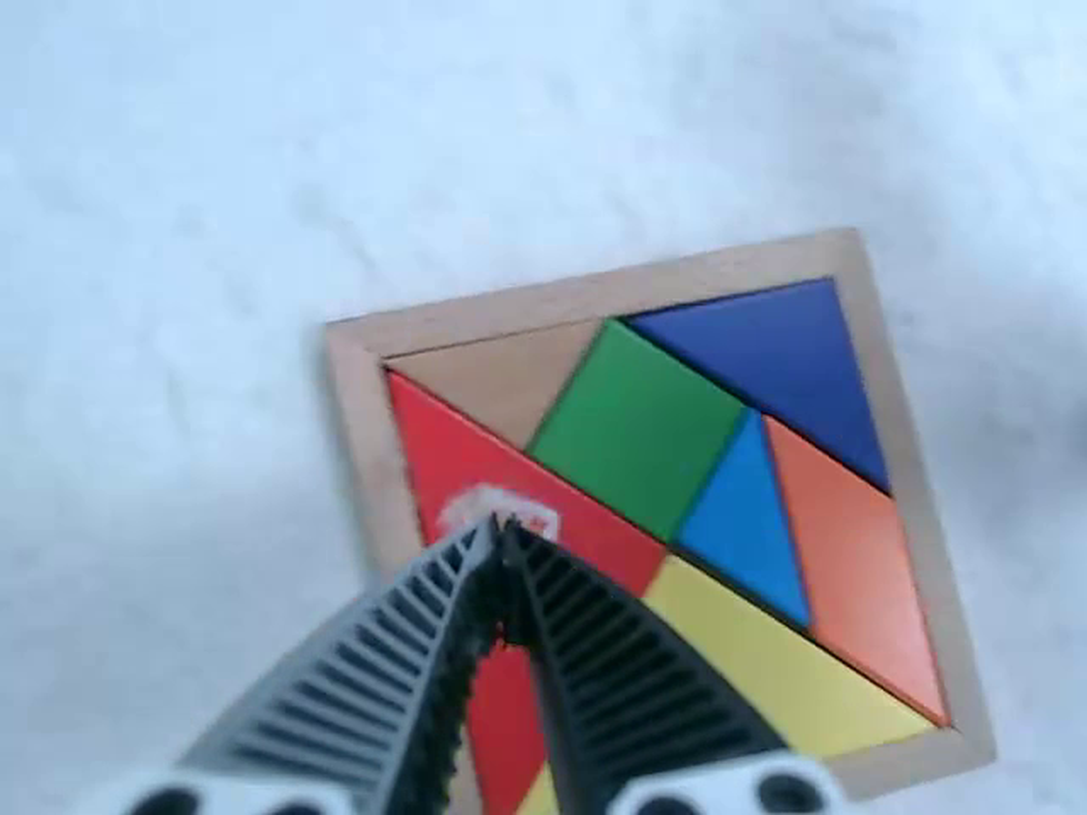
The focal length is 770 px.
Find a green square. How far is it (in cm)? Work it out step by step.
Pixel: (636, 432)
Edge pixels: (568, 385), (708, 474)
Size in the image = sqrt((708 - 568)**2 + (474 - 385)**2) = 166 px
Physical size ~ 3.5 cm
Distance from the camera = focal length * physical size / size in the image = 770 * 3.5 / 166 = 16.2 cm
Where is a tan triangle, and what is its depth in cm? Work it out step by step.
Pixel: (503, 381)
Edge pixels: (492, 340), (512, 443)
Size in the image = sqrt((512 - 492)**2 + (443 - 340)**2) = 105 px
Physical size ~ 2.2 cm
Distance from the camera = focal length * physical size / size in the image = 770 * 2.2 / 105 = 16.1 cm
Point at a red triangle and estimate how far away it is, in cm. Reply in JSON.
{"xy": [454, 457], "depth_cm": 15.7}
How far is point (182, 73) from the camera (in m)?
0.168
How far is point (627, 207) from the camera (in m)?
0.176
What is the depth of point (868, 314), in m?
0.171
